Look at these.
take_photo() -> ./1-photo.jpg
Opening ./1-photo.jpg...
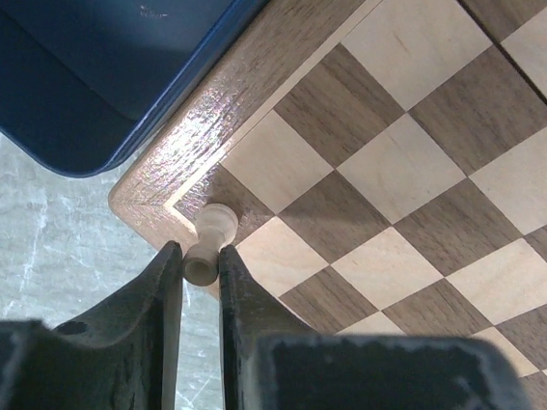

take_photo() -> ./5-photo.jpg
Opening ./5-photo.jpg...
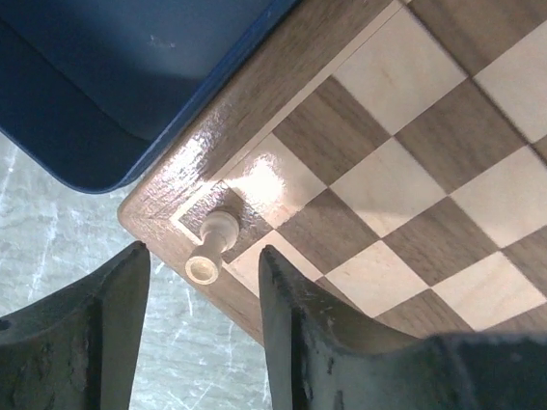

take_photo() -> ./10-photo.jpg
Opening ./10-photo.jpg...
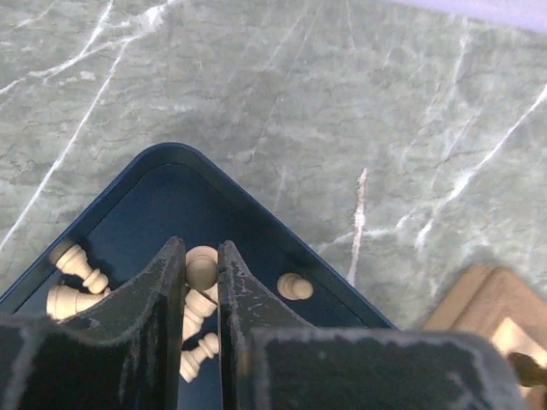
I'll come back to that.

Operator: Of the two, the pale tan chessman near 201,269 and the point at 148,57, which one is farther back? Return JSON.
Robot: {"estimate": "point at 148,57"}
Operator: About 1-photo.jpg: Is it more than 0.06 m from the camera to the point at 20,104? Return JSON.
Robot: {"estimate": true}
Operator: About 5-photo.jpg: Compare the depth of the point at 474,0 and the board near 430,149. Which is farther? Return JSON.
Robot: {"estimate": "board near 430,149"}
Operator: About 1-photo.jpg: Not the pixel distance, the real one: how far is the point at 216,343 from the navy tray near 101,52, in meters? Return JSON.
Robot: {"estimate_m": 0.17}
